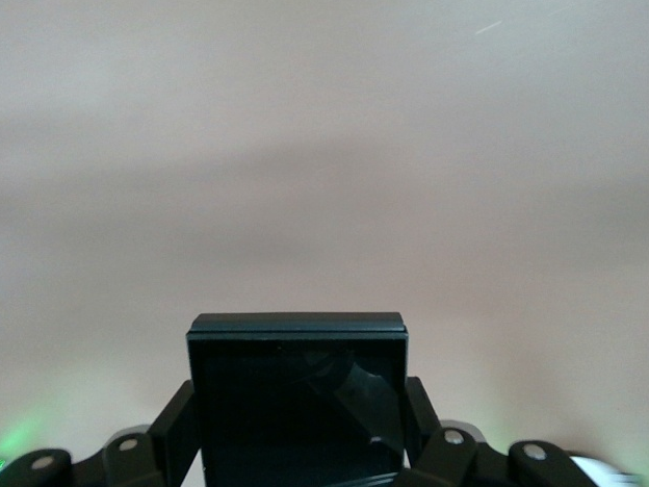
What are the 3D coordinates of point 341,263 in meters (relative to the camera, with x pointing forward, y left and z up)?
(0.482, -0.021, -0.024)

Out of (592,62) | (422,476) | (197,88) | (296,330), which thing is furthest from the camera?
(197,88)

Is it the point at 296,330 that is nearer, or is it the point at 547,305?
the point at 296,330

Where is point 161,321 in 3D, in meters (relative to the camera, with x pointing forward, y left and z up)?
(0.553, 0.224, -0.106)

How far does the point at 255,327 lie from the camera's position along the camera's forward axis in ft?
0.41

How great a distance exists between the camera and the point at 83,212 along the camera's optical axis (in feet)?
1.67

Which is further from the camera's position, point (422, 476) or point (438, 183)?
point (438, 183)

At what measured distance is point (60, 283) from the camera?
0.56 meters

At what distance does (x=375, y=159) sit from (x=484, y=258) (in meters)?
0.17

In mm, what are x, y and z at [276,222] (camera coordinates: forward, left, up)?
(474, 57, 25)

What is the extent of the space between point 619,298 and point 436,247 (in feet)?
0.70

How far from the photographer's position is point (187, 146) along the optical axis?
45.5cm

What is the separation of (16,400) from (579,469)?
82.4 cm

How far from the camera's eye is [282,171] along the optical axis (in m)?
0.45

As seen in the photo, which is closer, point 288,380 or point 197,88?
point 288,380

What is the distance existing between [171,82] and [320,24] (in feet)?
0.56

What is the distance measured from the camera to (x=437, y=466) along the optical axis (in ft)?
0.31

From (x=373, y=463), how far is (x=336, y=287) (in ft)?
1.19

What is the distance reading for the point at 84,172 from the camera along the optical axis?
48.6 cm

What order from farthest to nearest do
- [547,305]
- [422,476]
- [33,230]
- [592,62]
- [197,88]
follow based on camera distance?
[33,230], [547,305], [197,88], [592,62], [422,476]

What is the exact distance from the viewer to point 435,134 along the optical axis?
413 mm

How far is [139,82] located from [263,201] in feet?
0.60

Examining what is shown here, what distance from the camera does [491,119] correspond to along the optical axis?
399mm
